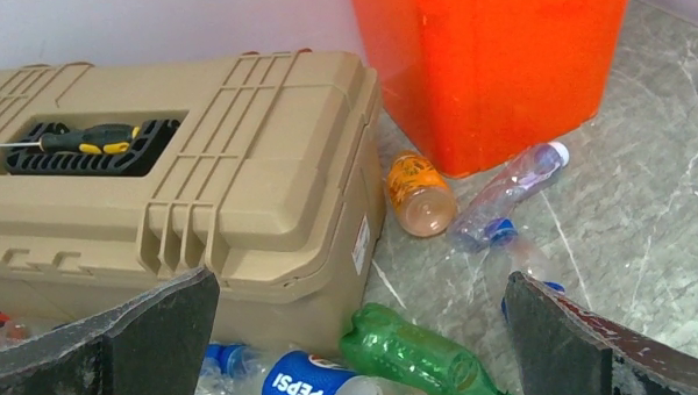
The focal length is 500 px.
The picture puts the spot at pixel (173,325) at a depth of 4.7 inches.
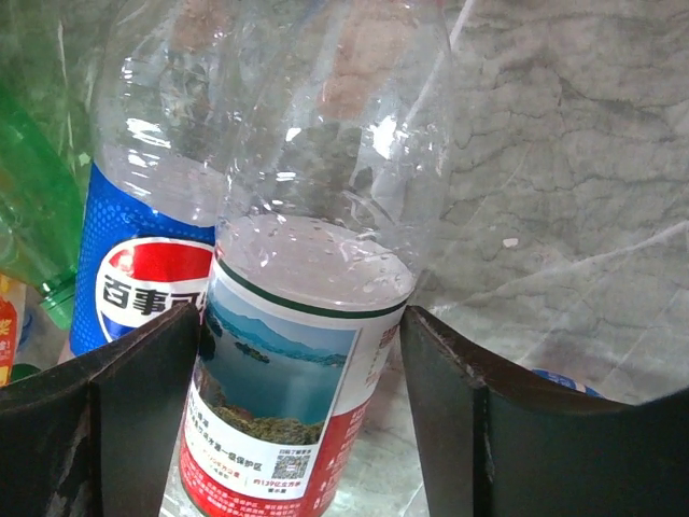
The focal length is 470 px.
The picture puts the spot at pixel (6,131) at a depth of 7.8 inches.
